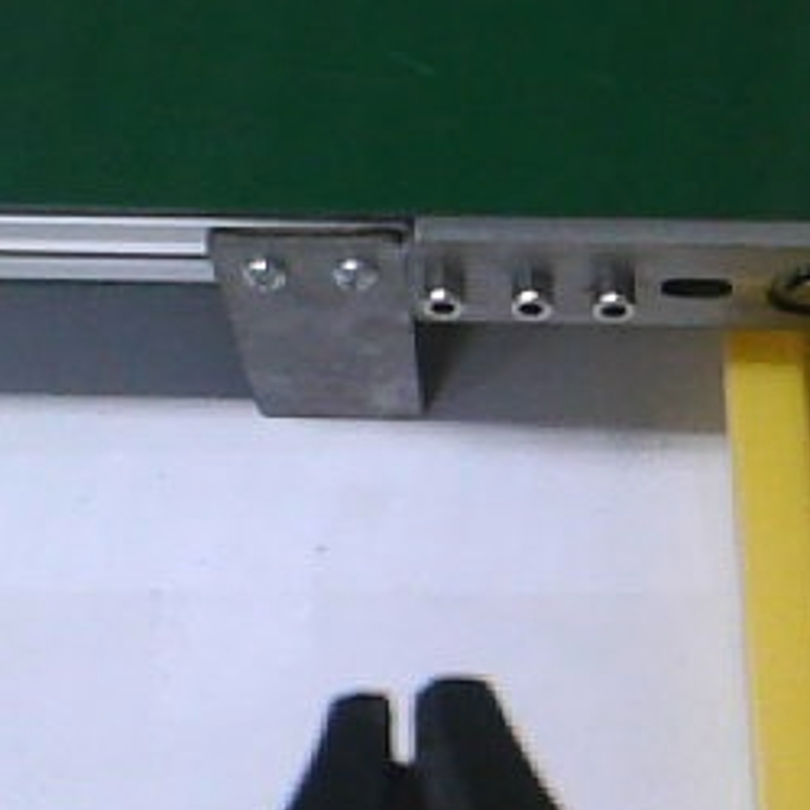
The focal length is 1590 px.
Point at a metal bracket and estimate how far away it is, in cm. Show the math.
Location: (319, 299)
Opposite edges: (231, 322), (413, 322)
Span in pixels = 413 - 231 = 182 px
Real span ≈ 3.3 cm
Distance = focal length * real span / span in pixels = 1590 * 3.3 / 182 = 28.8 cm
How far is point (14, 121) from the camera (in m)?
0.278
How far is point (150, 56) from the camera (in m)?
0.283
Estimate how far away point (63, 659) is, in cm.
30.7
